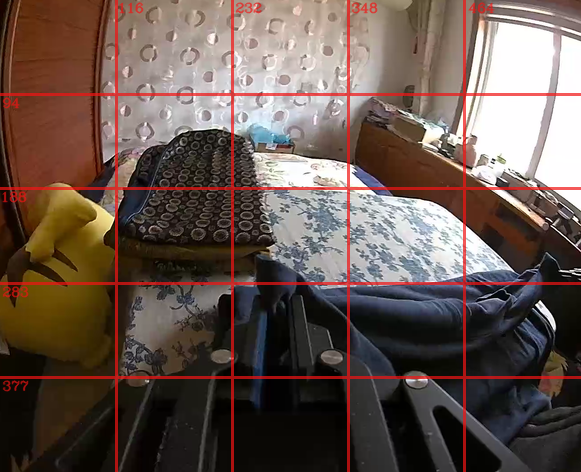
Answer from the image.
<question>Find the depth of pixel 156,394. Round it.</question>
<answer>6 centimetres</answer>
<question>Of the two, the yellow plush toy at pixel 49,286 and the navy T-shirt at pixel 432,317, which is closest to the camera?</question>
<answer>The navy T-shirt</answer>
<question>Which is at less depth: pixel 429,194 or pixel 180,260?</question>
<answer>Pixel 180,260</answer>
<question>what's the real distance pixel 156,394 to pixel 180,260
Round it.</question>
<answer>22 centimetres</answer>
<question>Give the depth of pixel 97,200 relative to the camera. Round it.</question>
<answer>76 centimetres</answer>
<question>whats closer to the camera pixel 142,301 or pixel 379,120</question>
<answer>Pixel 142,301</answer>
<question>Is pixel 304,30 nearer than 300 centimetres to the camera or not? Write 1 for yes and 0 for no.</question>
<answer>1</answer>
